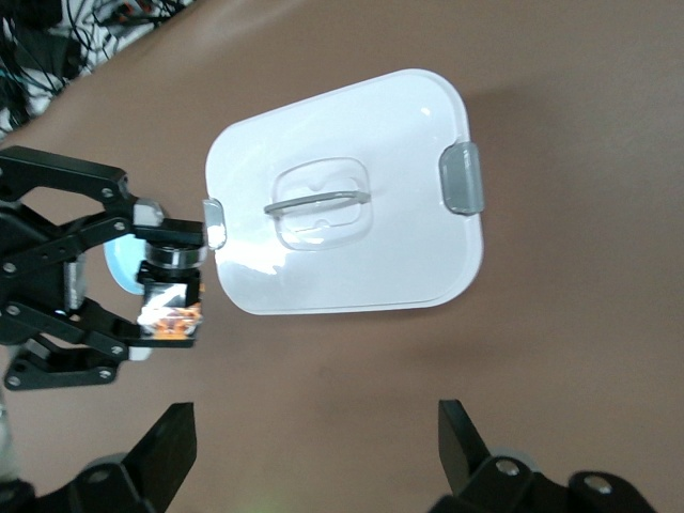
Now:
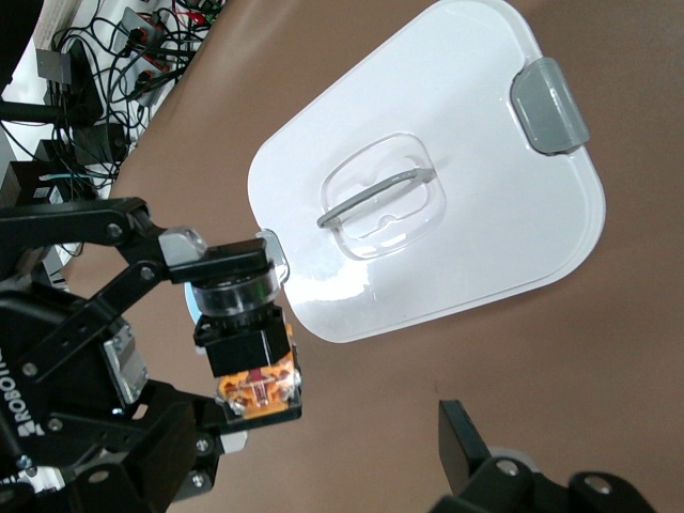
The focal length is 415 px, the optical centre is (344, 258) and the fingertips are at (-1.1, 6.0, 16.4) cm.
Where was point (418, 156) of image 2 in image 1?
[361, 181]
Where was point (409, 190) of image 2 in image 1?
[347, 205]
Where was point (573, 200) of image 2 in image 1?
[460, 250]
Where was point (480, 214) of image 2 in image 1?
[394, 240]
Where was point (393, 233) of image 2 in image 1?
[323, 235]
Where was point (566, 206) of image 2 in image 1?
[454, 253]
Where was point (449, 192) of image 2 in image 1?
[376, 217]
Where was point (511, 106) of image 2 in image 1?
[438, 168]
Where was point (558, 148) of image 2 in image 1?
[461, 210]
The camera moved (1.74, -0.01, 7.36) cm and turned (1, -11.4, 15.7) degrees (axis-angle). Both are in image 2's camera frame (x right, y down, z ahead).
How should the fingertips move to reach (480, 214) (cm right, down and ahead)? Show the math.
Match in image 1: (394, 240)
Lens distortion: small
Without the rotation = (394, 240) rotated by (-1, 11.4, -15.7) degrees = (474, 222)
Shift in y = 222 - 214 = 8 px, too small to triangulate
Depth by eye ~ 33.3 cm
Right of the camera = (x - centre x) * depth / focal length = (480 - 344) * 33.3 / 415 = 10.9 cm
Down from the camera = (y - centre y) * depth / focal length = (214 - 258) * 33.3 / 415 = -3.5 cm
Offset = (right, down, depth) - fingertips = (10.9, -3.5, 33.3) - (-1.1, 6.0, 16.4) = (12.0, -9.5, 16.9) cm
Between the fingers? no
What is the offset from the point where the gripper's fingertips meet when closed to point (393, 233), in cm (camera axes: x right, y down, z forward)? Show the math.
Match in image 1: (323, 235)
Lens distortion: small
Without the rotation = (323, 235) rotated by (-1, 11.4, -15.7) degrees = (400, 237)
Shift in x = 400 - 393 = 7 px, too small to triangulate
Depth by eye ~ 38.3 cm
Right of the camera = (x - centre x) * depth / focal length = (393 - 344) * 38.3 / 415 = 4.5 cm
Down from the camera = (y - centre y) * depth / focal length = (233 - 258) * 38.3 / 415 = -2.3 cm
Offset = (right, down, depth) - fingertips = (4.5, -2.3, 38.3) - (-1.1, 6.0, 16.4) = (5.6, -8.3, 21.9) cm
Between the fingers? no
